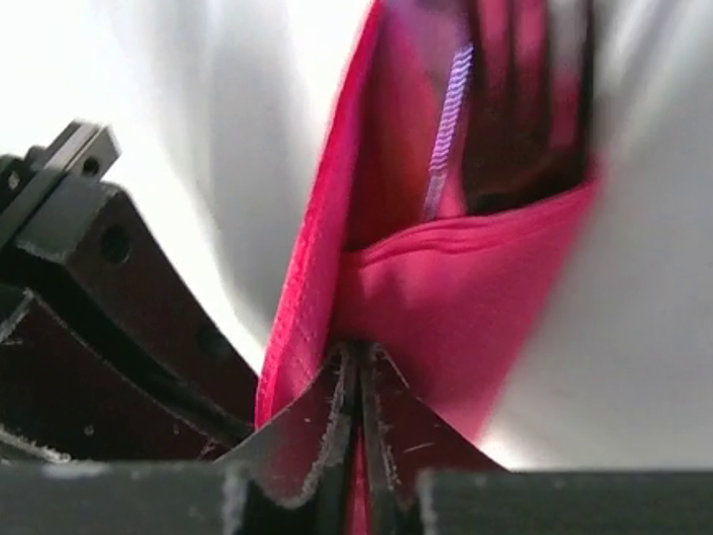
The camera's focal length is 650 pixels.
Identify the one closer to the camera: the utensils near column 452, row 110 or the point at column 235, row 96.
the utensils near column 452, row 110

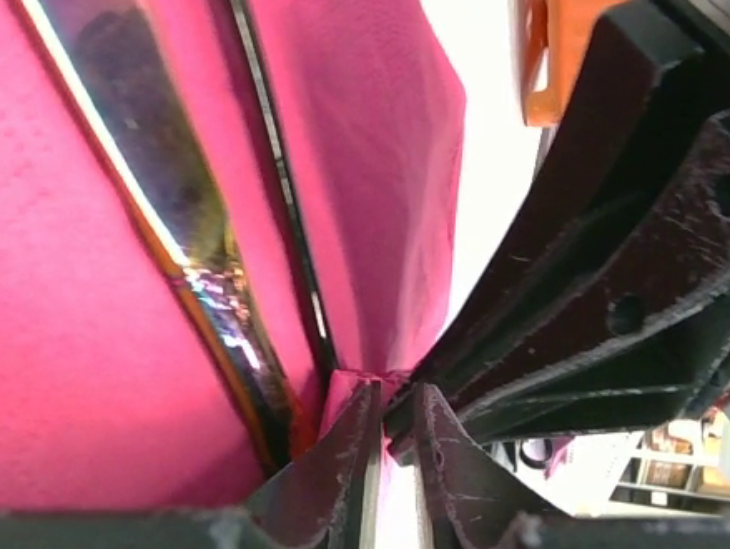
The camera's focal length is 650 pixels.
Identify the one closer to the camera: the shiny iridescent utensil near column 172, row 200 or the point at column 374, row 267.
the shiny iridescent utensil near column 172, row 200

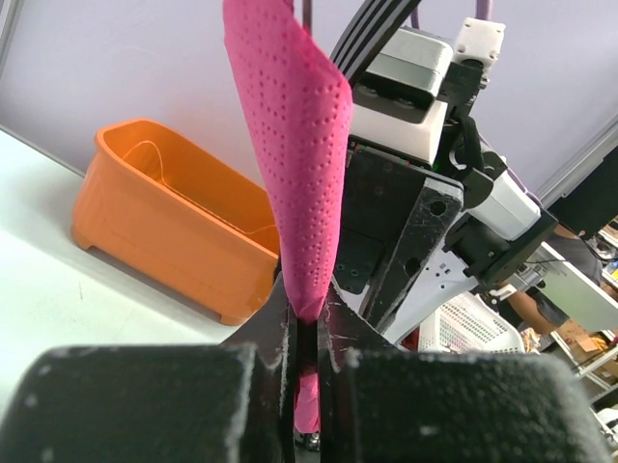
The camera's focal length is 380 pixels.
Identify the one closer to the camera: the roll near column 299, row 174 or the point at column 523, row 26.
the roll near column 299, row 174

